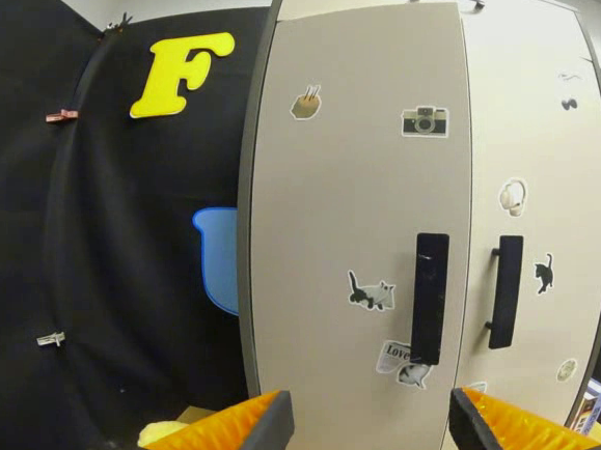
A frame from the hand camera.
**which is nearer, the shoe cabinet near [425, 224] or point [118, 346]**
shoe cabinet near [425, 224]

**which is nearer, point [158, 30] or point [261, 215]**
point [261, 215]

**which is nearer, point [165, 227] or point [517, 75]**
point [517, 75]

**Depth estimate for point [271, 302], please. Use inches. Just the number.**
15.3

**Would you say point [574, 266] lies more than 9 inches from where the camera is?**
Yes

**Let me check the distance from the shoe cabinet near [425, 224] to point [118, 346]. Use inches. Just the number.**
37.6

